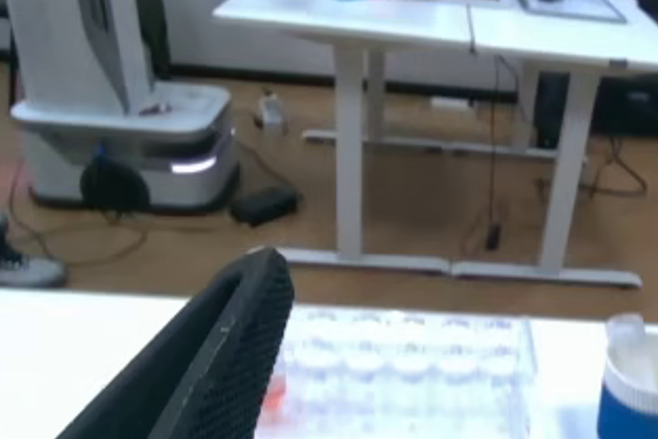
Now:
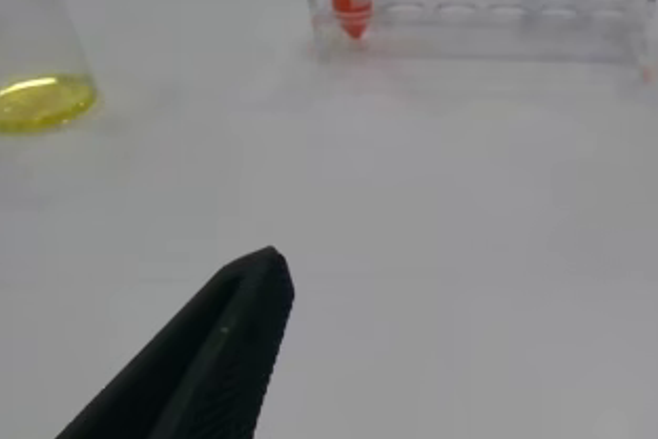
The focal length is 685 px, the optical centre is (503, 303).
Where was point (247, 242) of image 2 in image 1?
out of view
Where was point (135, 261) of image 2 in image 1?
out of view
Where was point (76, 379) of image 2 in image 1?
out of view
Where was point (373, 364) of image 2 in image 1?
out of view
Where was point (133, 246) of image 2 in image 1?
out of view
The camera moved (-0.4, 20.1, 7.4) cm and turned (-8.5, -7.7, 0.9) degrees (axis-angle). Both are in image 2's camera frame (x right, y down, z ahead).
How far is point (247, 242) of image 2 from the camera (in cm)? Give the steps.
Same point in image 1: out of view, so can't triangulate
Depth by eye ≈ 35.0 cm
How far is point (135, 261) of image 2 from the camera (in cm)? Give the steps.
Same point in image 1: out of view, so can't triangulate
Depth by eye ≈ 33.9 cm
